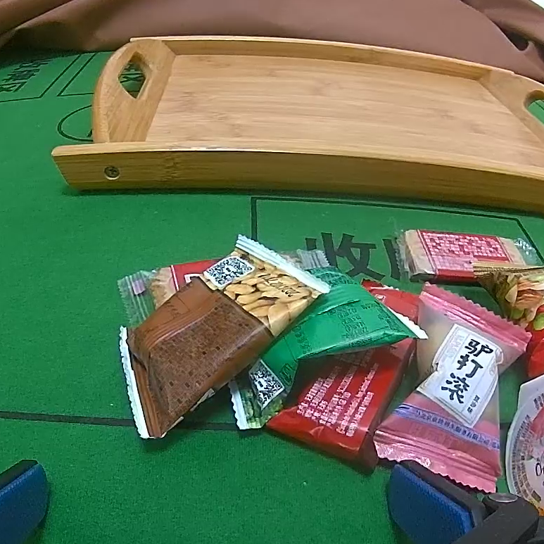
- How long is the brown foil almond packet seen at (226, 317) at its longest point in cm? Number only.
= 7.1
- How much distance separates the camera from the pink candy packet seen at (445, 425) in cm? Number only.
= 15.5
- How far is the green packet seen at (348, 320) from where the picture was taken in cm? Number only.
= 16.3
